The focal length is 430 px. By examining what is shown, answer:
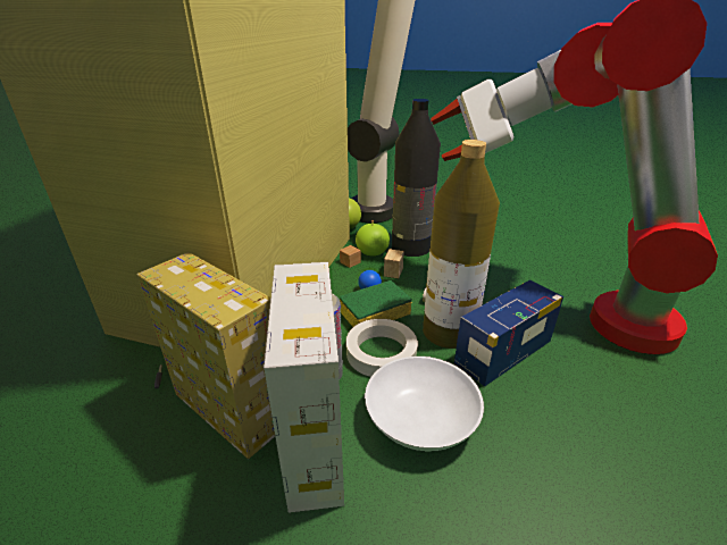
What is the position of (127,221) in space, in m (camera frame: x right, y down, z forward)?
(-0.309, -0.066, 0.566)

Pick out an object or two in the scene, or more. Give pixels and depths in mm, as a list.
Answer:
- bottle (459,245): 587 mm
- box (304,386): 366 mm

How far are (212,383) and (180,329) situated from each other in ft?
0.230

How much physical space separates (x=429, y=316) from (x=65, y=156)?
0.541m

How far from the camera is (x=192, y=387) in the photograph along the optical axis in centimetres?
53.9

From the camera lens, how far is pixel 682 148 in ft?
1.811

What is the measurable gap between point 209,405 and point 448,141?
146.8 cm

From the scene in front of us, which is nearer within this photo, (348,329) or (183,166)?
(183,166)

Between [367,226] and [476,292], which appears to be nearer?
[476,292]

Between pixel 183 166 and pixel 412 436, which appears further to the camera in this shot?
pixel 412 436

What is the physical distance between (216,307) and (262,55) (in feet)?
1.050

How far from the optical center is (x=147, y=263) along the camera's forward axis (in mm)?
596

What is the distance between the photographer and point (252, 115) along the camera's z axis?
0.534 meters

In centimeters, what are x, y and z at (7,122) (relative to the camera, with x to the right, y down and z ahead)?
(-165.7, -70.0, 200.8)

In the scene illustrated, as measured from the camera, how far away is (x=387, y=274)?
0.857 meters

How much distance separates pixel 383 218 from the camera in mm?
1070

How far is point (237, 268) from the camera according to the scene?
1.824 ft

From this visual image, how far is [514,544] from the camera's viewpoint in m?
0.435
